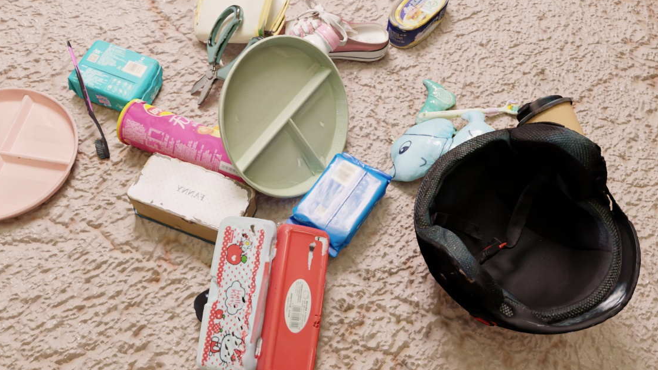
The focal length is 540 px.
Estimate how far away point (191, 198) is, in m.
0.745
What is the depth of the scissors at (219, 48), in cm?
84.9
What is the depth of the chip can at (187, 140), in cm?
81.1
